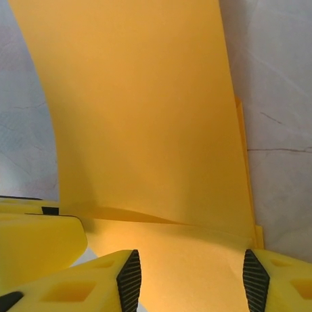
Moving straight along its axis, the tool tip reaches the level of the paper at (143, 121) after 3.0 cm.
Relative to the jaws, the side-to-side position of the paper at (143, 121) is 1.8 cm left.
